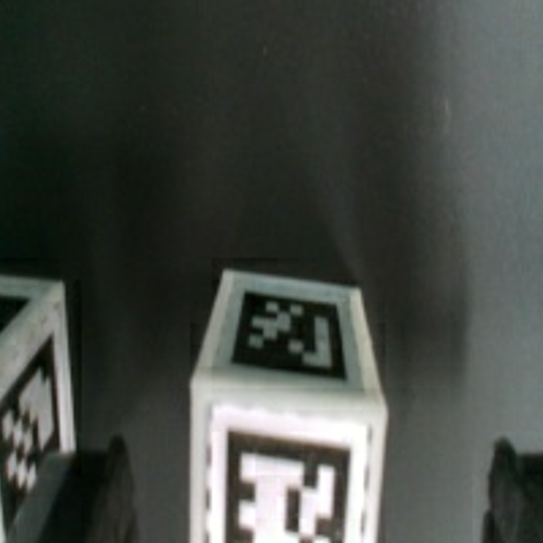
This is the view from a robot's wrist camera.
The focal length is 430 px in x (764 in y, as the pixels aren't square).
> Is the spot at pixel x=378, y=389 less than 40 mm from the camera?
No
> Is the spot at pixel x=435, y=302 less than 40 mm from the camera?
No
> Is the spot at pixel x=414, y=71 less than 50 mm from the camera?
No
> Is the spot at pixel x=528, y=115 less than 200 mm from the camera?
Yes
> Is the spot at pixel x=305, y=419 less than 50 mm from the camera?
No
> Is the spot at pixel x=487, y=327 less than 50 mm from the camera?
No
